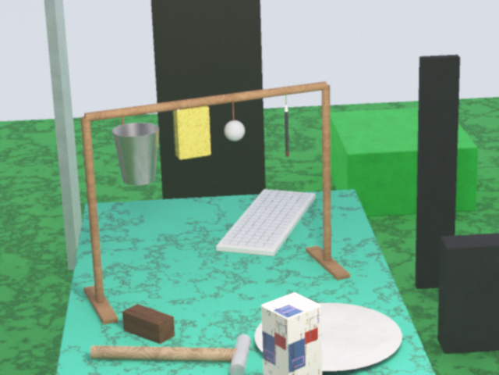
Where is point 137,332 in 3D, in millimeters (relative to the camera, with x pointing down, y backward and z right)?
(268, -2218, -207)

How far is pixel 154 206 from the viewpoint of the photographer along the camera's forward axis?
2.851 metres

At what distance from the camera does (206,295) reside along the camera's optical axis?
7.797ft

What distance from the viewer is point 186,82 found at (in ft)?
13.388

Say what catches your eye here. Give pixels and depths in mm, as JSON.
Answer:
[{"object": "cup", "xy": [136, 151], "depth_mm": 2182}, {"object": "keyboard", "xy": [267, 223], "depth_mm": 2686}]

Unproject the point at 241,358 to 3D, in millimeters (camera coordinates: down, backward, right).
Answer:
(296, -2075, -14)

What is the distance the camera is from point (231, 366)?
2056mm

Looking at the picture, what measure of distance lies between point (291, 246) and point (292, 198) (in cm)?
24.7

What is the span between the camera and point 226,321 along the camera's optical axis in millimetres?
2267

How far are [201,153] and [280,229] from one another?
0.402m

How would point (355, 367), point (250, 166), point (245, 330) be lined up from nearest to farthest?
point (355, 367) < point (245, 330) < point (250, 166)

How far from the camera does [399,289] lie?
4443mm

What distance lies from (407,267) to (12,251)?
63.07 inches

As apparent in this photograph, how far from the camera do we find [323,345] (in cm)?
215.5

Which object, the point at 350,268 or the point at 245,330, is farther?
the point at 350,268

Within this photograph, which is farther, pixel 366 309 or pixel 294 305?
pixel 366 309

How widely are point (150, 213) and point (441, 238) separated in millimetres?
1399

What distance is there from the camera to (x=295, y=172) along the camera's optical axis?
570.3 cm
